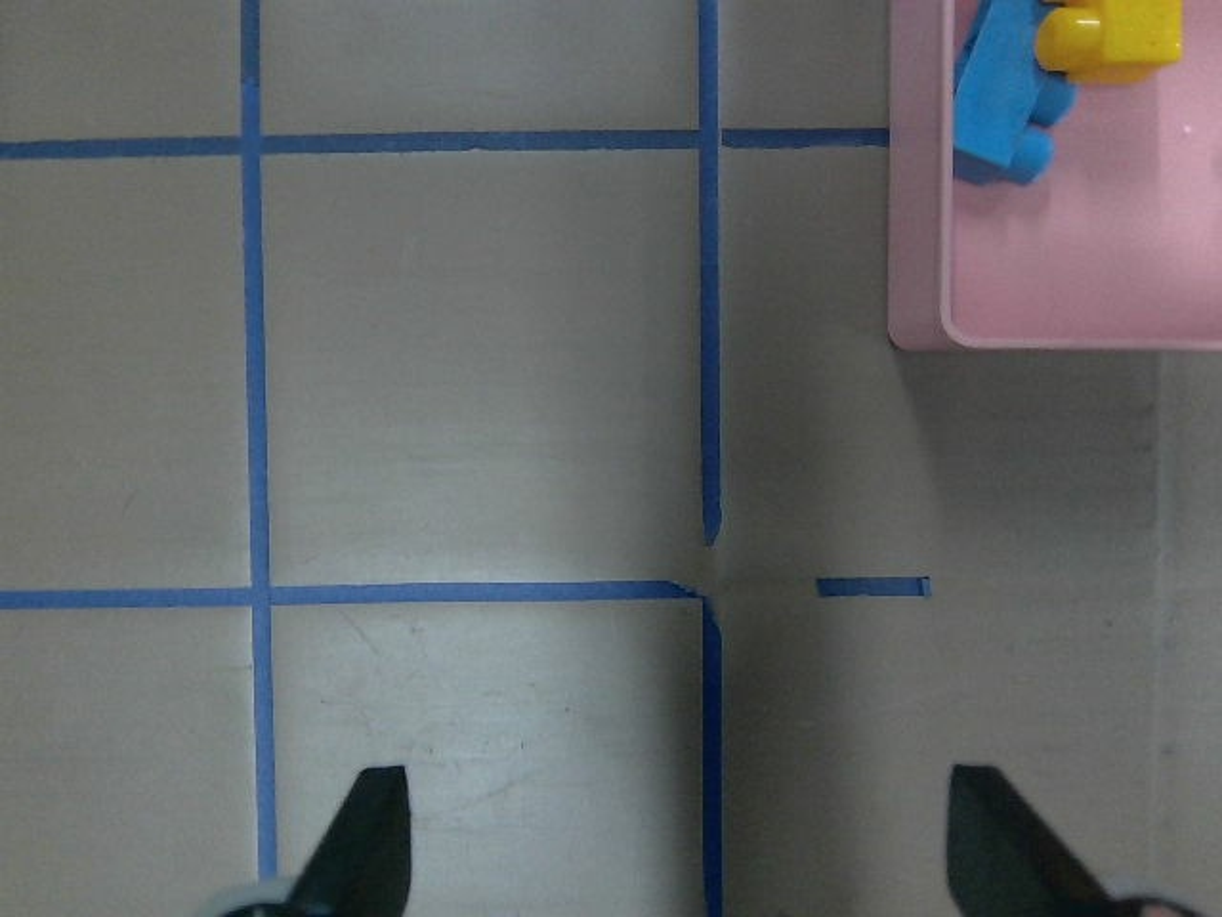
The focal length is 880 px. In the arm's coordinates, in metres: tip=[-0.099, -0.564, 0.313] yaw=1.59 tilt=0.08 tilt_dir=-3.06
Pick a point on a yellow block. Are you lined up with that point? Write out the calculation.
Yellow block: pixel (1093, 39)
Going straight down, the gripper lands at: (643, 552)
Gap right in the image ≈ 0.208 m
Gap up in the image ≈ 0.244 m
Image right, in the arm's axes = (cos(yaw), sin(yaw)) = (cos(1.59), sin(1.59)) = (-0.019, 1.000)
Image up, in the arm's axes = (-sin(yaw), cos(yaw)) = (-1.000, -0.019)
Move = gap right × image right + gap up × image up = 0.208 × (-0.019, 1.000) + 0.244 × (-1.000, -0.019) = (-0.248, 0.203) m
Target = tip + move = (-0.099, -0.564) + (-0.248, 0.203) = (-0.347, -0.361) m
Length of the move = √((-0.248)² + 0.203²) = 0.320 m
Lined up (within 0.02 m)? 0.320 ≥ 0.02, so no
